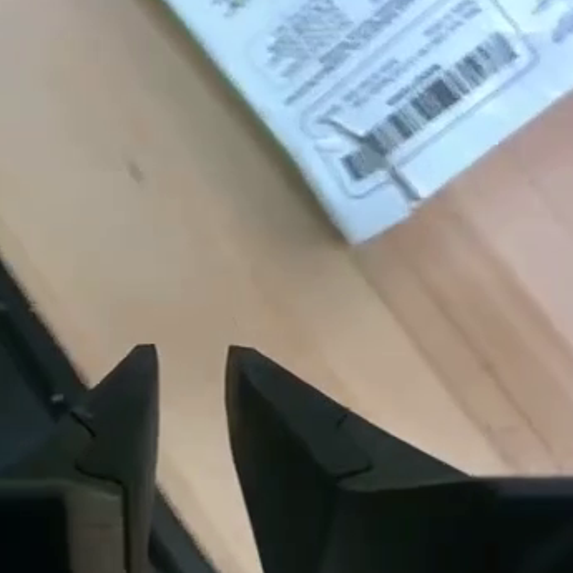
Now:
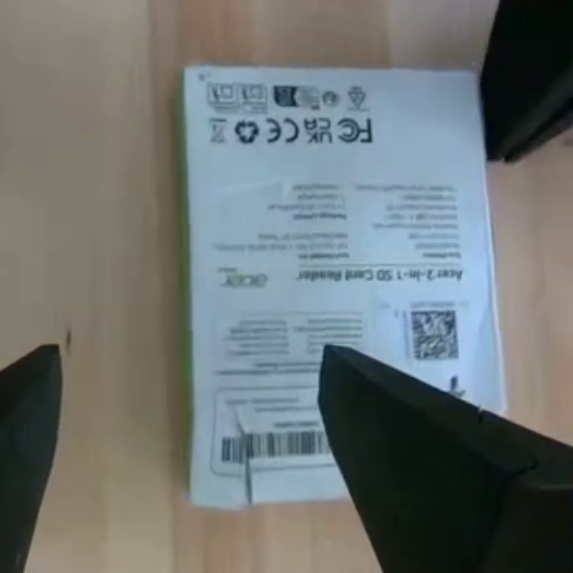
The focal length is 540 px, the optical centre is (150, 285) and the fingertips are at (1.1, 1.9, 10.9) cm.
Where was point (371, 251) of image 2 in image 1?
out of view
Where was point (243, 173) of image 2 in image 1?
out of view
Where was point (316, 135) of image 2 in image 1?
out of view
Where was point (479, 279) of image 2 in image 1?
out of view
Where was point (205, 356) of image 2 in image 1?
[264, 94]
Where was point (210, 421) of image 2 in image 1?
[314, 153]
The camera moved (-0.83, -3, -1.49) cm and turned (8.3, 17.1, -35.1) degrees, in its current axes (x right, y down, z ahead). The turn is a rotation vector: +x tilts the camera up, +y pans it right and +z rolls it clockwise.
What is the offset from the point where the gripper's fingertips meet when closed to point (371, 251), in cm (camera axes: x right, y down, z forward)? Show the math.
Match in image 1: out of view, so can't triangulate
Depth ≈ 13.7 cm
Right of the camera = (x - centre x) * depth / focal length = (371 - 150) * 13.7 / 540 = 5.6 cm
Down from the camera = (y - centre y) * depth / focal length = (251 - 285) * 13.7 / 540 = -0.9 cm
From the fingertips = (right, down, depth) - fingertips = (5.6, -0.9, 13.7) - (1.1, 1.9, 10.9) = (4.5, -2.8, 2.8) cm
Would closing now pinch that exact spot? no
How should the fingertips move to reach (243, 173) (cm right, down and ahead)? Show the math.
Match in image 1: out of view, so can't triangulate
Depth ≈ 13.5 cm
Right of the camera = (x - centre x) * depth / focal length = (243 - 150) * 13.5 / 540 = 2.3 cm
Down from the camera = (y - centre y) * depth / focal length = (173 - 285) * 13.5 / 540 = -2.8 cm
From the fingertips = (right, down, depth) - fingertips = (2.3, -2.8, 13.5) - (1.1, 1.9, 10.9) = (1.2, -4.7, 2.6) cm
Would closing now pinch that exact spot? no
